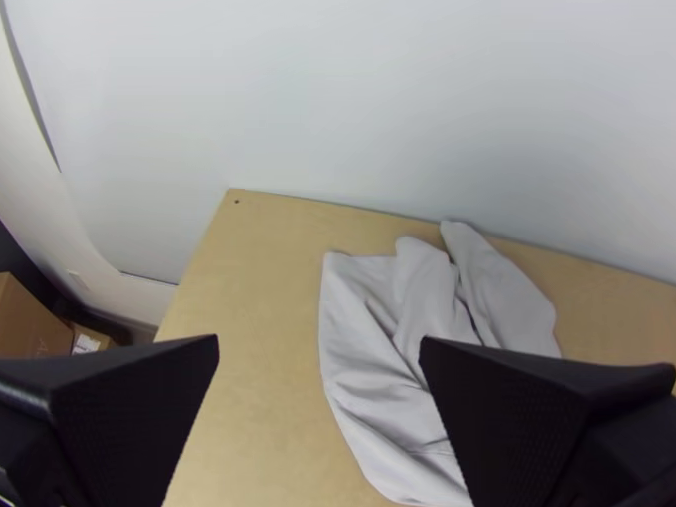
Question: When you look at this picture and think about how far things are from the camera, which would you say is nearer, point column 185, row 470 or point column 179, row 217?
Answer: point column 185, row 470

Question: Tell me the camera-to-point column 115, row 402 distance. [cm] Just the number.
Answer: 4.9

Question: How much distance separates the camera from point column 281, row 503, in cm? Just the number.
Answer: 26.3

